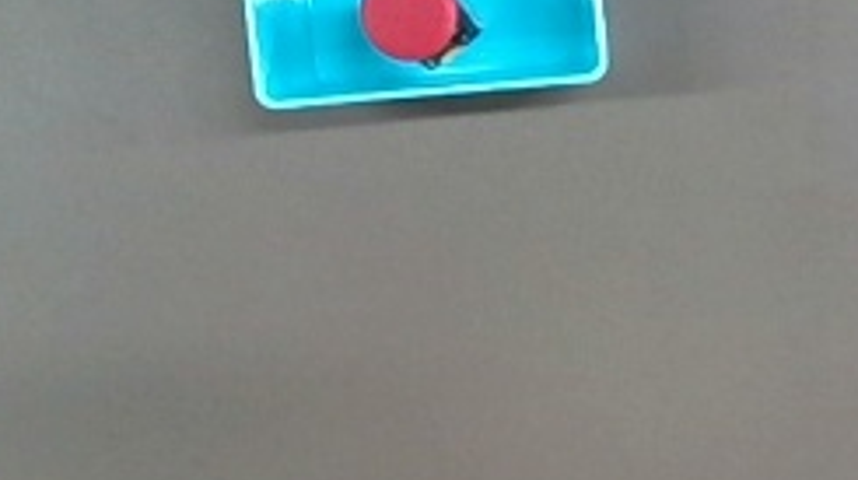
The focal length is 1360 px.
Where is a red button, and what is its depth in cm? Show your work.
Position in the image: (407, 8)
Edges: (362, 12), (460, 12)
Span in the image = 460 - 362 = 98 px
Actual span ≈ 3.9 cm
Depth = focal length × actual span / span in the image = 1360 × 3.9 / 98 = 54.1 cm
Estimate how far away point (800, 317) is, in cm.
63.1
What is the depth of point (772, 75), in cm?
61.7
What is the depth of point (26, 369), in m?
0.636
